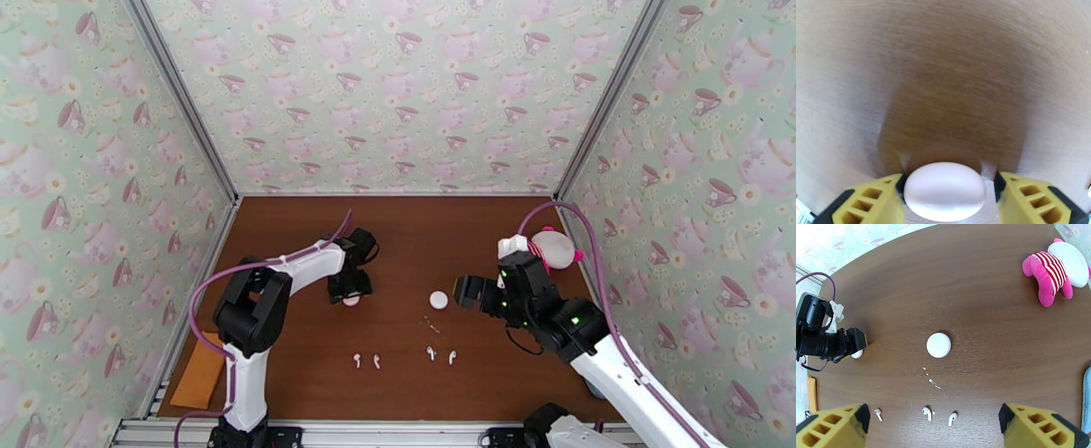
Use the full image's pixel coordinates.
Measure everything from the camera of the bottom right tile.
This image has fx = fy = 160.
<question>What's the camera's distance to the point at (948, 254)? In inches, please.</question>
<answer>14.8 inches</answer>
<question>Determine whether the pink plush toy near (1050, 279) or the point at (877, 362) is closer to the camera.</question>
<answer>the pink plush toy near (1050, 279)</answer>
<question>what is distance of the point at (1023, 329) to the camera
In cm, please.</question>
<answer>27.5 centimeters</answer>
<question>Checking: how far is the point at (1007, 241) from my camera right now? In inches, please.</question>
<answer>12.9 inches</answer>
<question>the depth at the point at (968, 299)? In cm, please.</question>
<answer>32.7 centimeters</answer>
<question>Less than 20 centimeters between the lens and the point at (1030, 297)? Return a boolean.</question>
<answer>false</answer>
